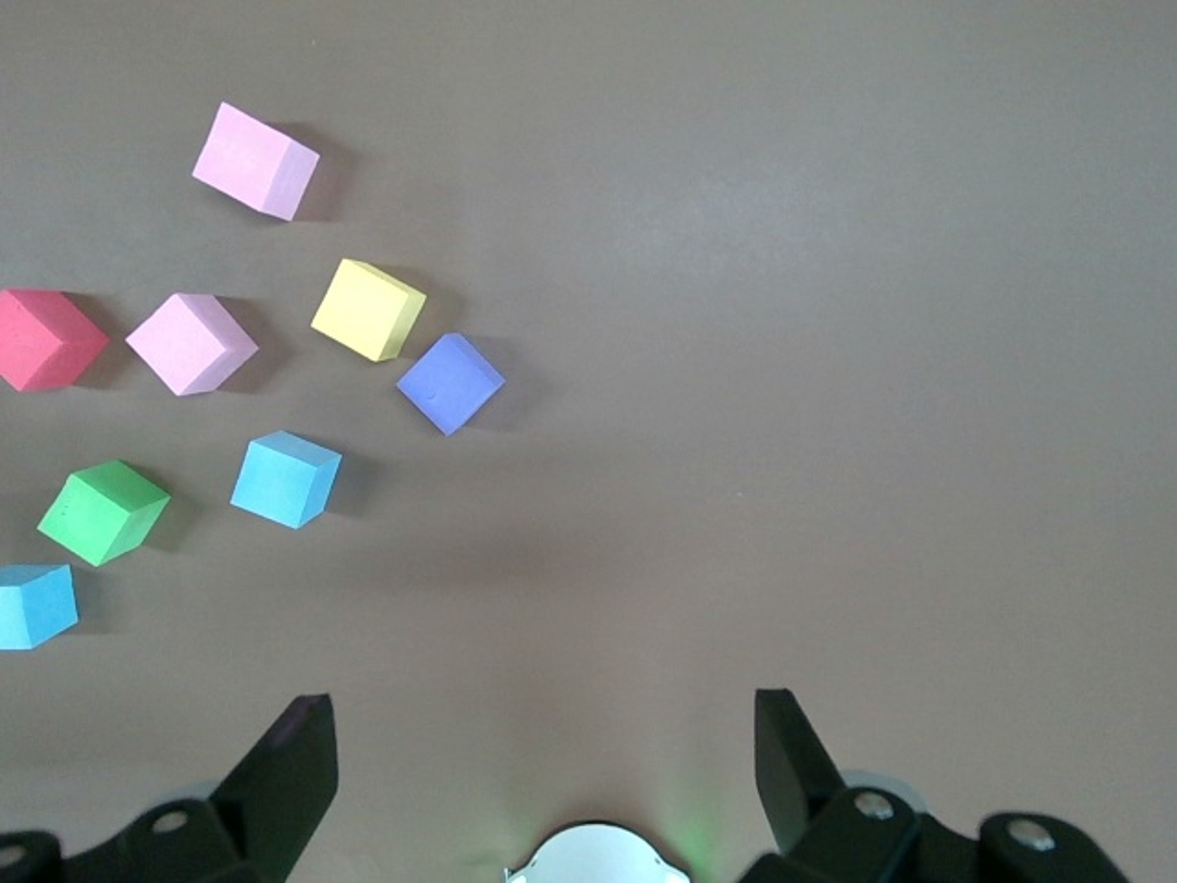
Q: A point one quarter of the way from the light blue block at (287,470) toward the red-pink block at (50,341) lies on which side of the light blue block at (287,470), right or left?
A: left
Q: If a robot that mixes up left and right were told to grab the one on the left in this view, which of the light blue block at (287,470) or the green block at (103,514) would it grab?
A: the light blue block
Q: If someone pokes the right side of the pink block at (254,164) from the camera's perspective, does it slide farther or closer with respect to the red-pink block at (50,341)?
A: closer
